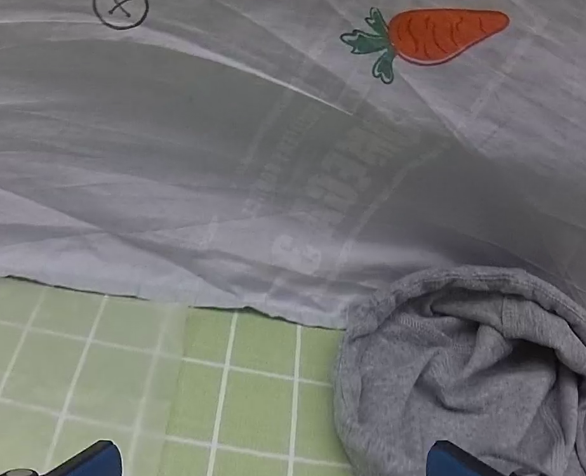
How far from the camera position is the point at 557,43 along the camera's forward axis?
0.187m

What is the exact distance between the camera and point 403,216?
0.268 meters

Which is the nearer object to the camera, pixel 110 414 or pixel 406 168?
pixel 110 414

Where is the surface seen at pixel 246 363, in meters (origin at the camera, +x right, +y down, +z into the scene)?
(-0.026, 0.068, 0.251)

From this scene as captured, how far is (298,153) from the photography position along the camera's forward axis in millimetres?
249

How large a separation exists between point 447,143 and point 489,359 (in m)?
0.130

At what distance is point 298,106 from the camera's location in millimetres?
229

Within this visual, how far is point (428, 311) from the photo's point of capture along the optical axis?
290mm

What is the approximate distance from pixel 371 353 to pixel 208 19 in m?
0.198

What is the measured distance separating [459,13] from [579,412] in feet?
0.827

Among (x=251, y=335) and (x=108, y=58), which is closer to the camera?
(x=108, y=58)

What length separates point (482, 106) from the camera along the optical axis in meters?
0.213

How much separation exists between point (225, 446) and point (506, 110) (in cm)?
21.5

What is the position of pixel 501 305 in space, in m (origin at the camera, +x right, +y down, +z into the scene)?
(0.130, 0.037, 0.274)

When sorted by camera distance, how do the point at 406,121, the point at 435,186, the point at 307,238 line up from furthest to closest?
the point at 307,238, the point at 435,186, the point at 406,121

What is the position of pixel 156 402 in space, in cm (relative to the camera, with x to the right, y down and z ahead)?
(-6.8, 8.0, 21.9)

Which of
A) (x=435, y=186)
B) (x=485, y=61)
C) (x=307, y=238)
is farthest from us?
(x=307, y=238)

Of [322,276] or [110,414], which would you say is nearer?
[110,414]

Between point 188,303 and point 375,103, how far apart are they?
152 mm

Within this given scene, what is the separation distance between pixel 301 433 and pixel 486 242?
0.156m

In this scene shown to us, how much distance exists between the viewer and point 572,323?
25.8cm

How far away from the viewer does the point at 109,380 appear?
0.222 meters

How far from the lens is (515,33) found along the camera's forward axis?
0.620ft
